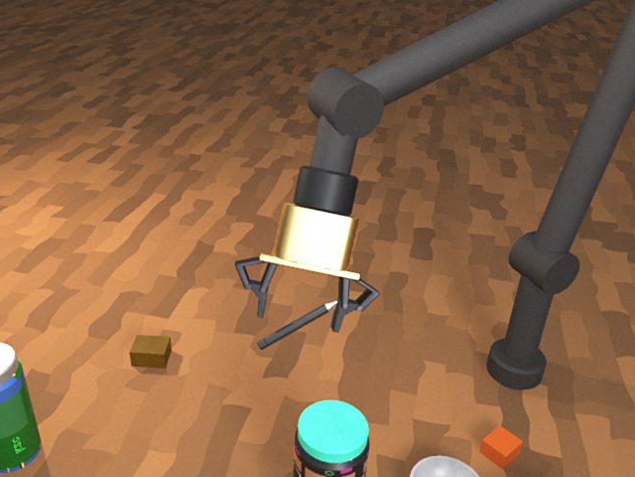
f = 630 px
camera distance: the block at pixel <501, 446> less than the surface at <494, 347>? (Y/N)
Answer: Y.
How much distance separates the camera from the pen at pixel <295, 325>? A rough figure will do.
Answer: Approximately 65 centimeters.
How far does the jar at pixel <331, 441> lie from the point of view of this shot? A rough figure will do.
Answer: Approximately 57 centimeters.
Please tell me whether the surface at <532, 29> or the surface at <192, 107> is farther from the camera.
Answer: The surface at <192, 107>.
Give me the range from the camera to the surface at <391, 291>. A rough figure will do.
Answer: Approximately 103 centimeters.
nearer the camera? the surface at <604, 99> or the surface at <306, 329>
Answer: The surface at <604, 99>.
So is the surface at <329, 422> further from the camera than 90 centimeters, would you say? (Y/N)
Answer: N.
